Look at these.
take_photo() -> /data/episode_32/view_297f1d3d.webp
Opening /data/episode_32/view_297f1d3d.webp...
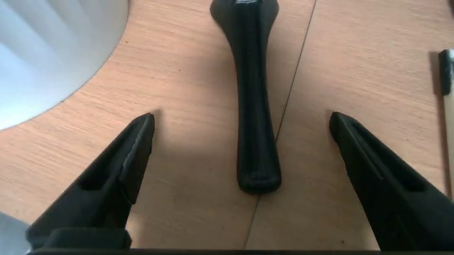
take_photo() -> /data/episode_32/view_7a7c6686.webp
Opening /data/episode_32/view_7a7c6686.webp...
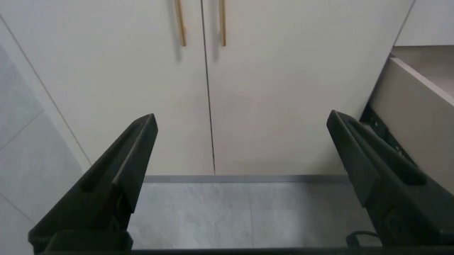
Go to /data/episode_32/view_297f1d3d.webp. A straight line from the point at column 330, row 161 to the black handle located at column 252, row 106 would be 0.049 meters long.
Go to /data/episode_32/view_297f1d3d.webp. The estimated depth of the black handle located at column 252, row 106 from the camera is 0.122 meters.
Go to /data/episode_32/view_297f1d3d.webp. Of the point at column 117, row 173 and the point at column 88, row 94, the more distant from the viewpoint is the point at column 88, row 94.
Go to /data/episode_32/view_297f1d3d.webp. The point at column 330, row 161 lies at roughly 0.119 meters from the camera.
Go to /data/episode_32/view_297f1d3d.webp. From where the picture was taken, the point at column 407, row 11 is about 0.153 meters away.
